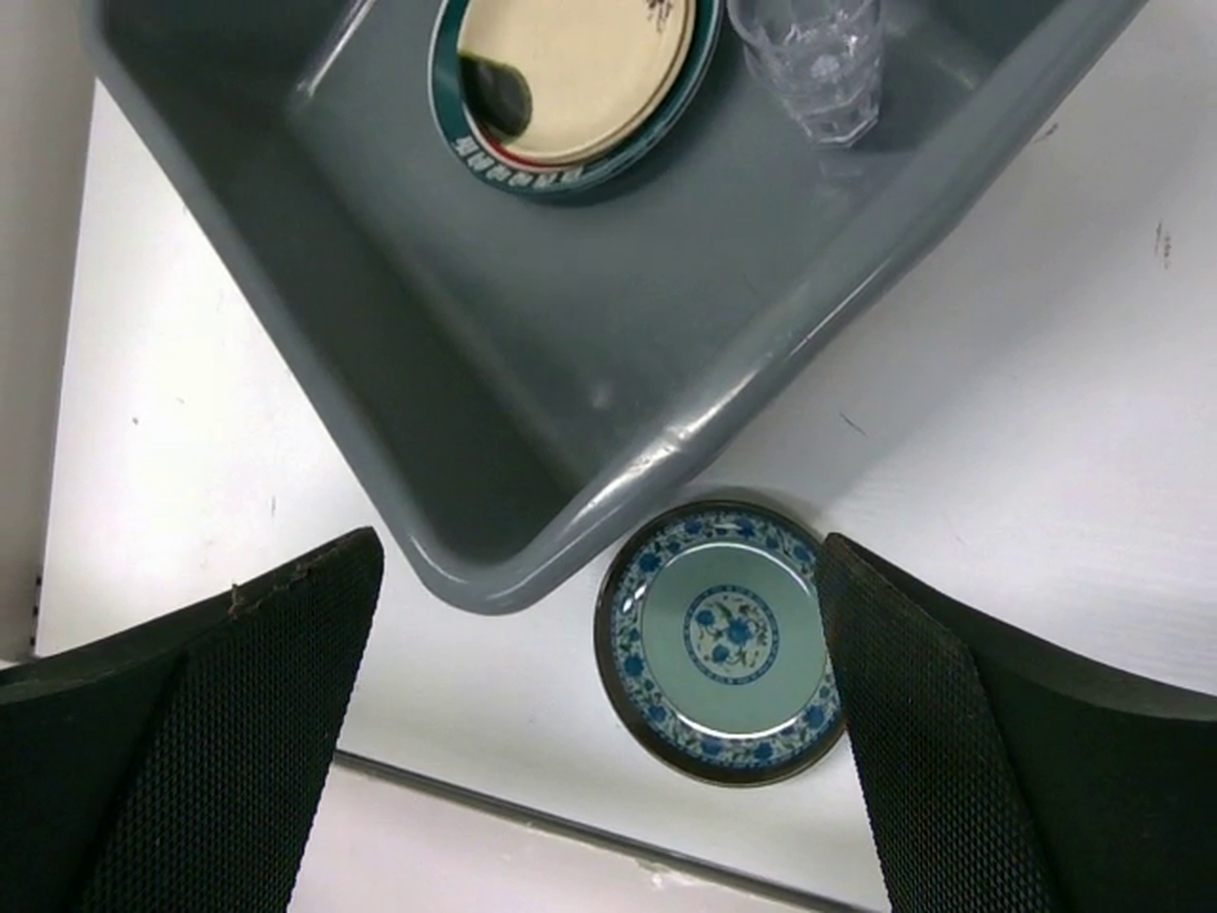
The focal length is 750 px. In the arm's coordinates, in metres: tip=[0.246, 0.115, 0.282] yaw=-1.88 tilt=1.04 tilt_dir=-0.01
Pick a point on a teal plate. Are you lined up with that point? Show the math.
Teal plate: at (521, 179)
Where the gripper would land if it went straight down: (847, 533)
Gap right in the picture ≈ -0.184 m
Gap up in the picture ≈ 0.216 m
Picture right, in the arm's axes = (cos(yaw), sin(yaw)) = (cos(-1.88), sin(-1.88)) = (-0.304, -0.953)
Picture up, in the arm's axes = (-sin(yaw), cos(yaw)) = (0.953, -0.304)
Move = gap right × picture right + gap up × picture up = -0.184 × (-0.304, -0.953) + 0.216 × (0.953, -0.304) = (0.262, 0.110) m
Target = tip + move = (0.246, 0.115) + (0.262, 0.110) = (0.508, 0.225) m
Length of the move = √(0.262² + 0.110²) = 0.284 m
Lined up (within 0.02 m)? 0.284 ≥ 0.02, so no
